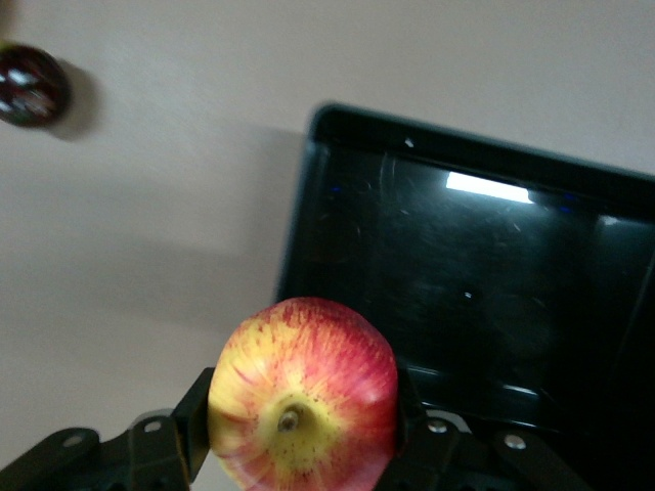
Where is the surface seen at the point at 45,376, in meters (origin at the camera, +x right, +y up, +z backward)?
(-0.272, -0.121, -0.375)

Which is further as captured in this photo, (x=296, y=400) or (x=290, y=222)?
(x=290, y=222)

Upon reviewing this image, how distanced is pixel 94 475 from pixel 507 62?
0.369 metres

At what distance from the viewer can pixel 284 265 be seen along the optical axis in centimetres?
25.3

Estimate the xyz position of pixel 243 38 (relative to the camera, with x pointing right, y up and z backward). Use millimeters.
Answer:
(-72, 174, -323)

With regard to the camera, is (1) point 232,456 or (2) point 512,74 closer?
(1) point 232,456

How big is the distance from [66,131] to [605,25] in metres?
0.456

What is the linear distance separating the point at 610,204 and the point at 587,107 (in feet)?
0.274

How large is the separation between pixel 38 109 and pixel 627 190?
43.7cm

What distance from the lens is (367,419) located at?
5.09 inches

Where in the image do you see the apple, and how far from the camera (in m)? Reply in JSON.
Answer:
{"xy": [302, 394], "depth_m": 0.129}

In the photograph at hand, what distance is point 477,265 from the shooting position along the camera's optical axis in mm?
348

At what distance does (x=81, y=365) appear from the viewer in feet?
1.224

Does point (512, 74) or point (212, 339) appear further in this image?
point (212, 339)

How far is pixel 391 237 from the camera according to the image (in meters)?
0.345

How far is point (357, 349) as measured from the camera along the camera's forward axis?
0.135m

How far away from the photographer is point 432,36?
32.1 centimetres

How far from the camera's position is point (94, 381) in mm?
375
